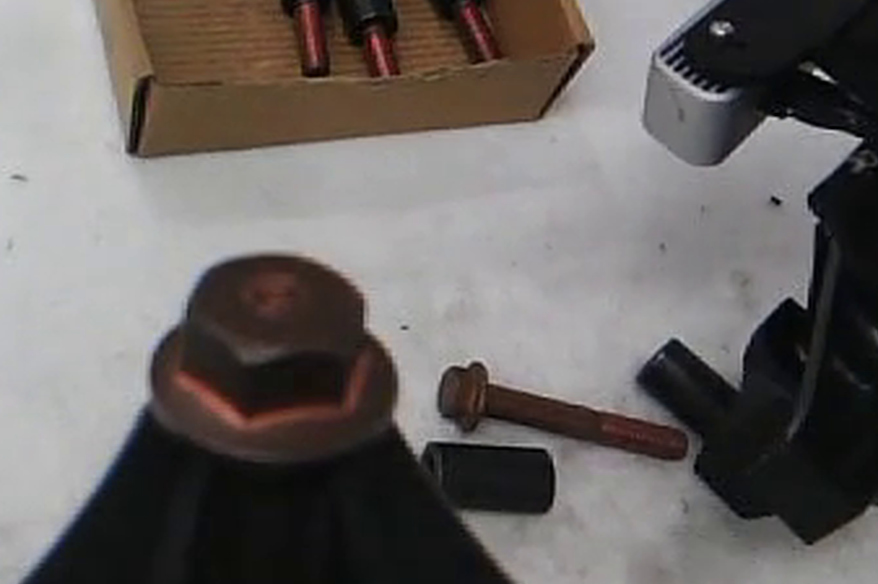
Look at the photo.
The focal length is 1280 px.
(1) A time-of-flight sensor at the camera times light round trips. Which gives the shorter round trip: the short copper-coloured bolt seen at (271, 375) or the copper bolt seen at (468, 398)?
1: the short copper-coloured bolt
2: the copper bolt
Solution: 1
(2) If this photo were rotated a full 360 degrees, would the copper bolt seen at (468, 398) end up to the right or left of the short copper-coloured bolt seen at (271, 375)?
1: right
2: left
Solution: 1
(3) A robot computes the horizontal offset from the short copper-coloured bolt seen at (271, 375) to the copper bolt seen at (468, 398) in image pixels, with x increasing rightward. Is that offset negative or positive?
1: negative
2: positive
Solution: 2
